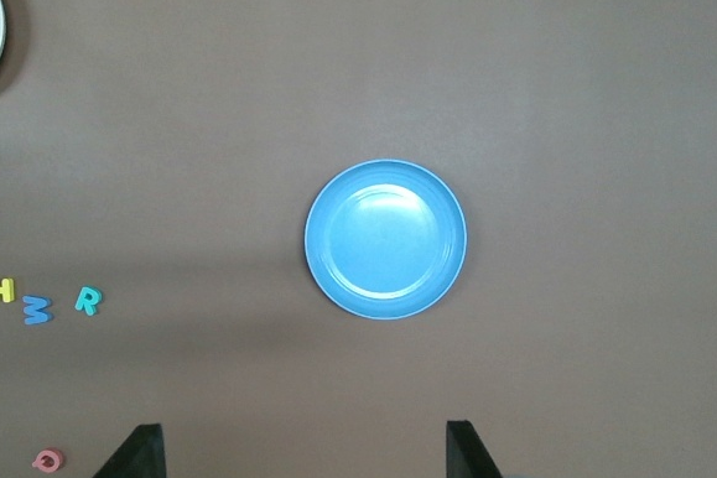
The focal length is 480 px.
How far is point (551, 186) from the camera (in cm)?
60.0
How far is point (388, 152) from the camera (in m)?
0.599
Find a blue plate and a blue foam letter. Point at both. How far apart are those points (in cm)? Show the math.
Blue plate: pixel (386, 230), depth ~ 60.6 cm
Blue foam letter: pixel (34, 302), depth ~ 62.5 cm
Offset across the image ~ 47.1 cm
Depth offset = 62.5 - 60.6 = 1.9 cm
Straight-line distance = sqrt(offset across the image**2 + depth offset**2) = sqrt(47.1**2 + 1.9**2) = 47.1 cm
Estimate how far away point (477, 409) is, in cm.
63.8
